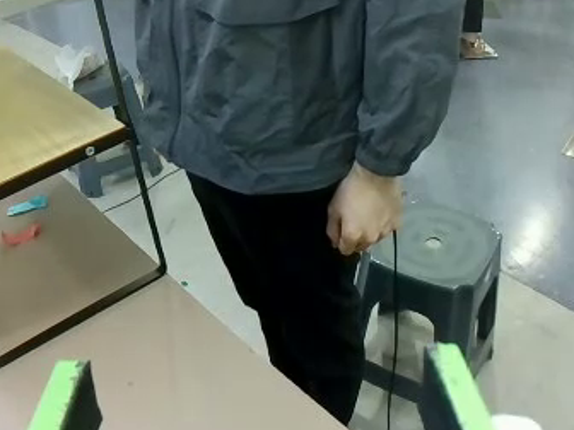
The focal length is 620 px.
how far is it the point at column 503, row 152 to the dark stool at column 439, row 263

Approximately 119.3 centimetres.

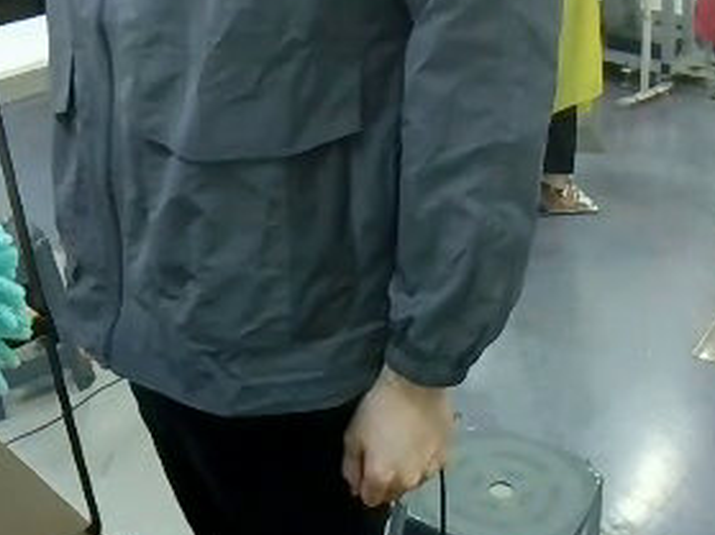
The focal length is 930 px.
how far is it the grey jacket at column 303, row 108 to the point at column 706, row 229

Approximately 273.2 centimetres.

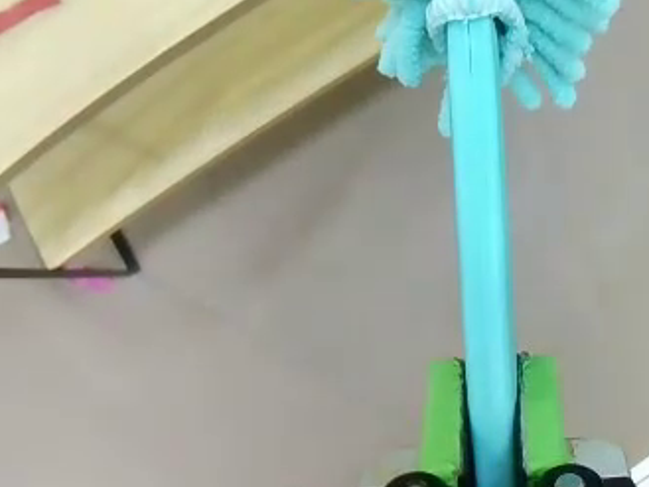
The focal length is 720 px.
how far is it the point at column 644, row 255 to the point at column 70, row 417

Approximately 56.1 centimetres.

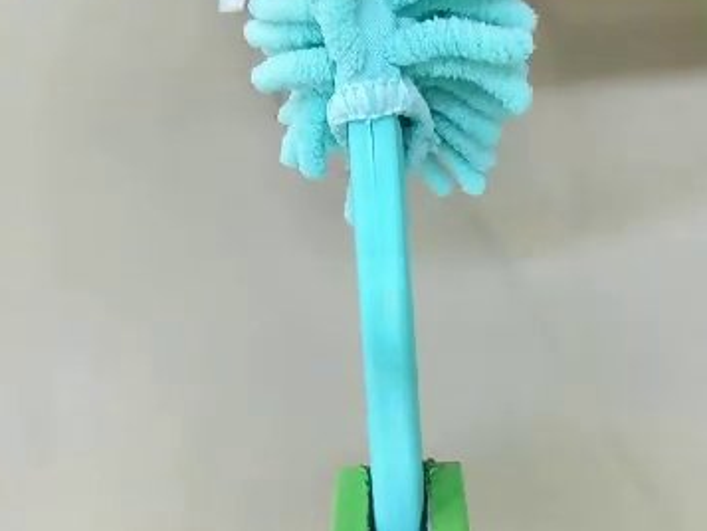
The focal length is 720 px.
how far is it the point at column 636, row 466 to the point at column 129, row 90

Approximately 40.8 centimetres.

